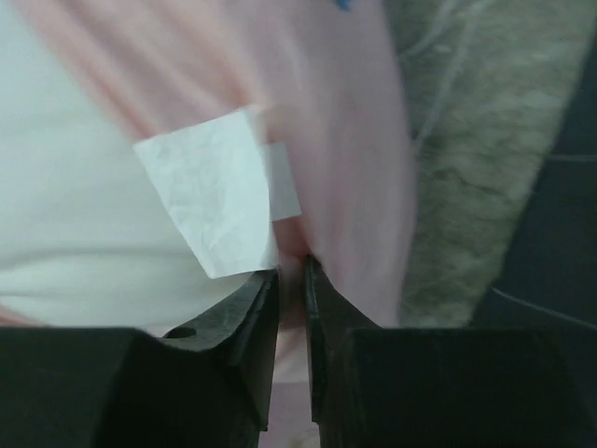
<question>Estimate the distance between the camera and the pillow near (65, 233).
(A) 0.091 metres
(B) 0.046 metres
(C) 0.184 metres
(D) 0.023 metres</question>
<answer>(C)</answer>
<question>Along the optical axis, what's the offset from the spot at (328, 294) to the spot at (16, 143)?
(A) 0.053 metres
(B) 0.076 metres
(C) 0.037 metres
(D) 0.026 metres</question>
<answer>(B)</answer>
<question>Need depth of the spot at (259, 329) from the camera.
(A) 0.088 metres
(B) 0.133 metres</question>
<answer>(A)</answer>
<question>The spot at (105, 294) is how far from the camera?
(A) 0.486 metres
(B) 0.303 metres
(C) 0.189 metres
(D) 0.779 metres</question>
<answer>(C)</answer>
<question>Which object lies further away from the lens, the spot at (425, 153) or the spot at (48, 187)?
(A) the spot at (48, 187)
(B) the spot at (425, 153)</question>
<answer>(B)</answer>
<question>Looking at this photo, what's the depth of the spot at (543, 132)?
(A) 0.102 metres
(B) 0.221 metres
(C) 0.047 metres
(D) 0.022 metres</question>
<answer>(B)</answer>
